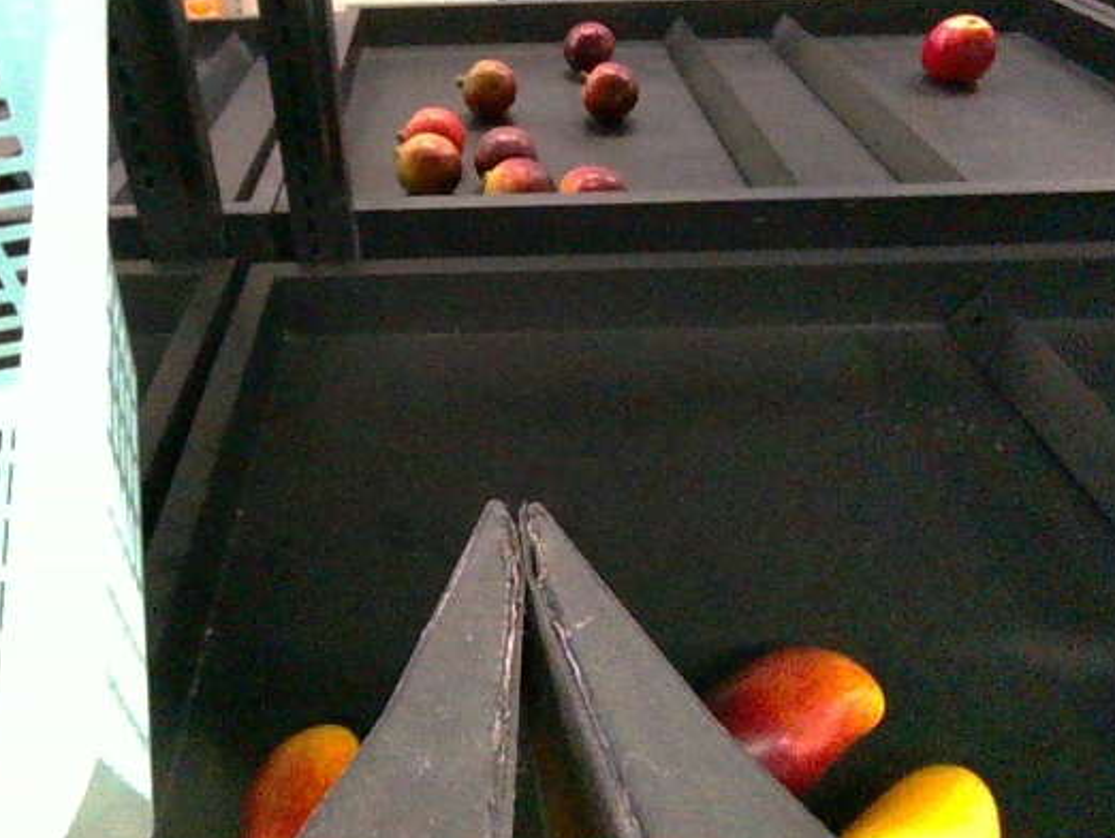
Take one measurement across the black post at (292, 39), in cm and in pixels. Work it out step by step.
Real size ≈ 5.7 cm
Edges: (263, 44), (331, 34)
Size in pixels = √((331 - 263)² + (44 - 34)²) = 69 px
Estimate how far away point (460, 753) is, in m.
0.063
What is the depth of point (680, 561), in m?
0.593
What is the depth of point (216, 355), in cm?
73.0
